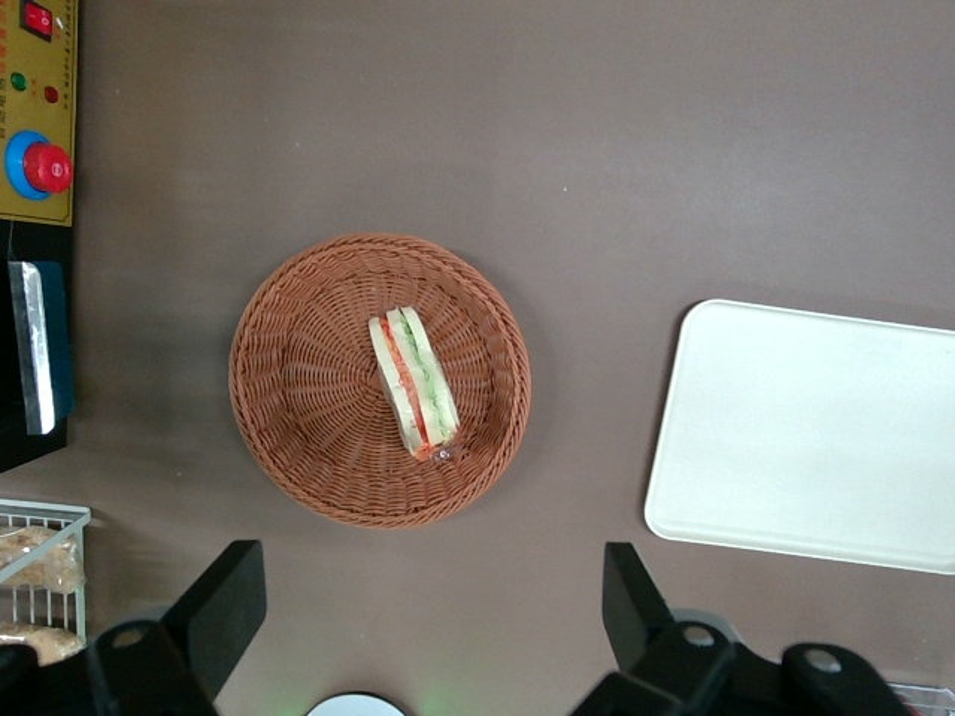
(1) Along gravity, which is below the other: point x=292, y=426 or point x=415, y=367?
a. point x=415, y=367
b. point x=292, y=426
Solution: b
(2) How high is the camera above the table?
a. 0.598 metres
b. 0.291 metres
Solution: a
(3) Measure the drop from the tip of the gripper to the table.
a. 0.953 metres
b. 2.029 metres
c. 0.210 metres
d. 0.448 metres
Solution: d
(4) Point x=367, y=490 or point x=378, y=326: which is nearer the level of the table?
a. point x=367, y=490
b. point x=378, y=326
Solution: a
